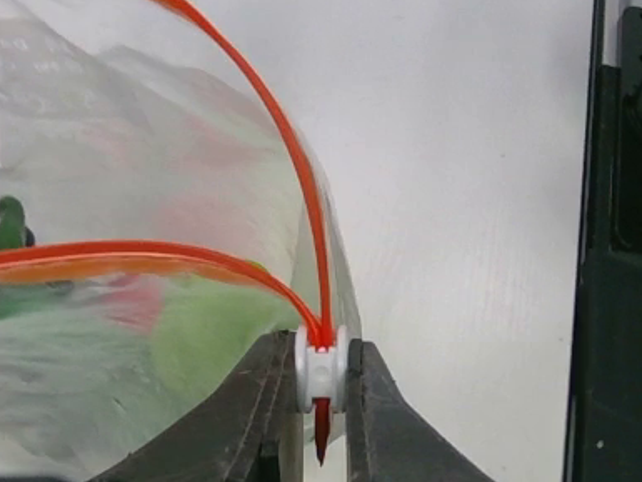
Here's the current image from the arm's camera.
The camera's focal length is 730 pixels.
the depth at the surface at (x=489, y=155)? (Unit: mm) 444 millimeters.
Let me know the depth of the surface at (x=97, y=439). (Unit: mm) 300 millimeters.
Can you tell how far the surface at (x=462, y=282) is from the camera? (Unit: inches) 15.7 inches.
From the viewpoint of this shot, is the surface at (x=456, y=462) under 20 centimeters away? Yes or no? Yes.
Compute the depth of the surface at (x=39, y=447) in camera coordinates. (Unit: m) 0.323 meters.
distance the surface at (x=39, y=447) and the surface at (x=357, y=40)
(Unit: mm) 314 millimeters.
